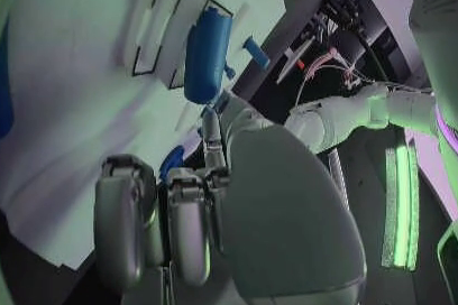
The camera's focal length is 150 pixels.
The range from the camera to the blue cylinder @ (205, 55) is 10.0cm.
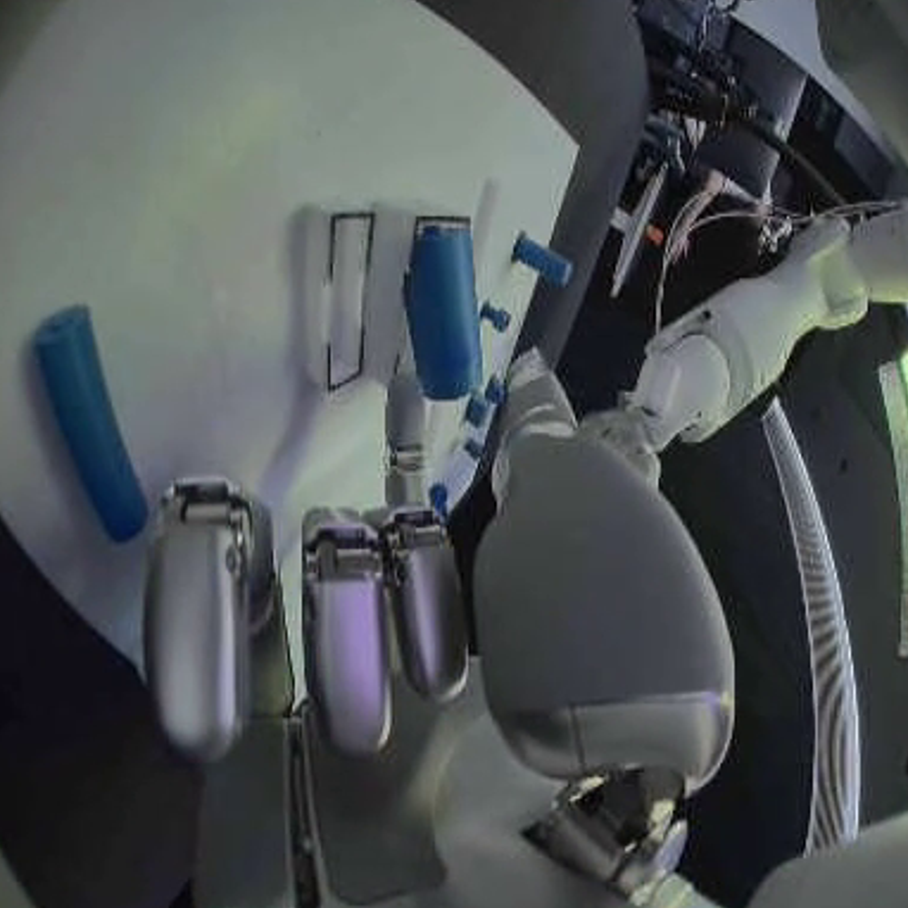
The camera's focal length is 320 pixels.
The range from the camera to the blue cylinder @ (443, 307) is 12.5cm.
